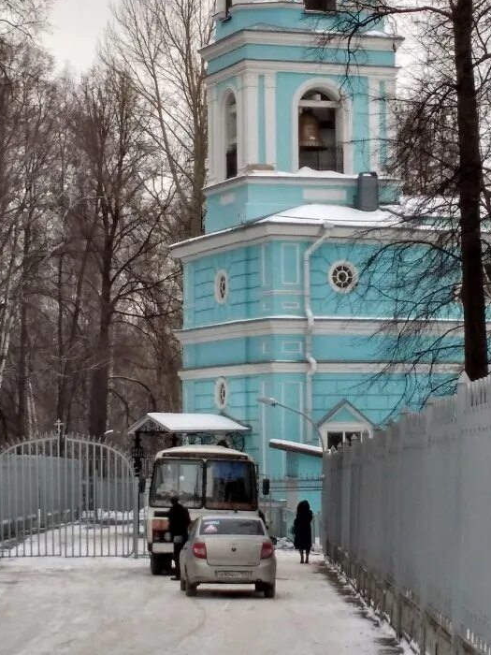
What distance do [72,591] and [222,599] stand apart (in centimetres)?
288

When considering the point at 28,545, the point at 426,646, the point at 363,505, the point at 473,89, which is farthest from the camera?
the point at 28,545

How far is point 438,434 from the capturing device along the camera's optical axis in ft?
57.9

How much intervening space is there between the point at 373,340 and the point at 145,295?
670 inches

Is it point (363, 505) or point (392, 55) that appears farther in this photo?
point (392, 55)

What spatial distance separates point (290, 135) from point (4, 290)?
38.9 feet

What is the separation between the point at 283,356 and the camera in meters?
53.6

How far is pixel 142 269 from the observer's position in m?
69.2

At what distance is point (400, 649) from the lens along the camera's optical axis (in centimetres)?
2009

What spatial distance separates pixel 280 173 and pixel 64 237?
12.0 meters

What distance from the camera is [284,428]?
53448 millimetres

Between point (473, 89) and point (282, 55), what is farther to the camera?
point (282, 55)

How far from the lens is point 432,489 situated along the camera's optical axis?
18243 mm

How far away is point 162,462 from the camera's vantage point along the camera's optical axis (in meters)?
38.9

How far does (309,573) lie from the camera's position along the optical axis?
37777 mm

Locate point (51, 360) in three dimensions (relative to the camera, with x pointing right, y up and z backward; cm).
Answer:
(-738, -126, -7055)

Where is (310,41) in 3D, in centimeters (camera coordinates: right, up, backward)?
(185, 807, -5173)

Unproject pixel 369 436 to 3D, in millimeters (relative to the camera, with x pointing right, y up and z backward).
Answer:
(2119, -1854, -31488)

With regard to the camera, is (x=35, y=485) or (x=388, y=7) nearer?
(x=388, y=7)

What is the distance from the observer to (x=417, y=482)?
65.4 feet

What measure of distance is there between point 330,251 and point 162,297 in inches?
611

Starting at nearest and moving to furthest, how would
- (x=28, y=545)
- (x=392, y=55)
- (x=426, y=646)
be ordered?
(x=426, y=646) → (x=28, y=545) → (x=392, y=55)

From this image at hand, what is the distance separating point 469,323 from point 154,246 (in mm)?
45257
